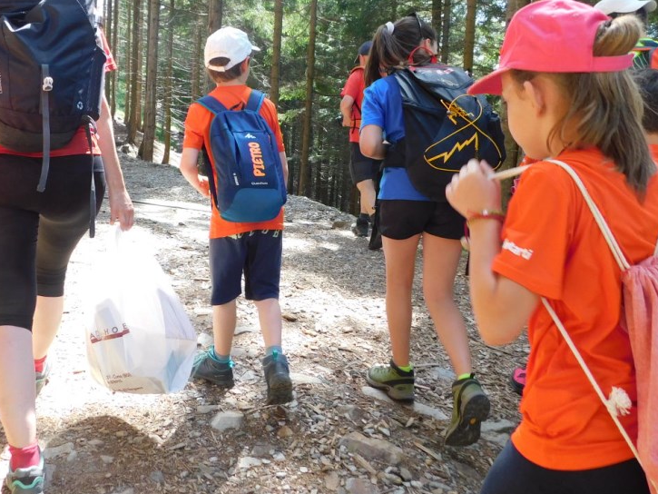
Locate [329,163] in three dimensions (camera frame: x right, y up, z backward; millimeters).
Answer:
(1, 3749, -26999)

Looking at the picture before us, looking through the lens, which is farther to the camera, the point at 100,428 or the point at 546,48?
the point at 100,428

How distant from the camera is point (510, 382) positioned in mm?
4189

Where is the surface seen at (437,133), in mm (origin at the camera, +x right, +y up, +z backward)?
(540, 576, -3073)

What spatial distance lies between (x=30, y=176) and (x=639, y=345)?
2.12m

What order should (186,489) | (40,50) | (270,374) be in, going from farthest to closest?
(270,374)
(186,489)
(40,50)

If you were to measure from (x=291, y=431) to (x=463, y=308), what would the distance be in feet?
9.96

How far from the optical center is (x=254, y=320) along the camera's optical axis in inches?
180

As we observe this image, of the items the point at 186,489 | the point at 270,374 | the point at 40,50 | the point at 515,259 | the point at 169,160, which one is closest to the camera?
the point at 515,259

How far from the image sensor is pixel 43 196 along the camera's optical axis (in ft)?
7.66

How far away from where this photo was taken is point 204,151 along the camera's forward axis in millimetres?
3241

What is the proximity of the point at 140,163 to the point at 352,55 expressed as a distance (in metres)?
7.75

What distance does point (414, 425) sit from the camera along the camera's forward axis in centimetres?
334

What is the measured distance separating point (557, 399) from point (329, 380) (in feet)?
7.32

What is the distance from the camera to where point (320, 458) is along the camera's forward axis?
2915mm

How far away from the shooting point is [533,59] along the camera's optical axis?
1541 mm

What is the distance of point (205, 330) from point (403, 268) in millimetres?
1711

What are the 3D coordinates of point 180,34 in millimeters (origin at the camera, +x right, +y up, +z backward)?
(-6147, 8768, -23857)

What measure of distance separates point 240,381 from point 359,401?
2.28 ft

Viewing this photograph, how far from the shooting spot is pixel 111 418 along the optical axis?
301cm

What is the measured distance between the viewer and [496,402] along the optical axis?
3.91 m
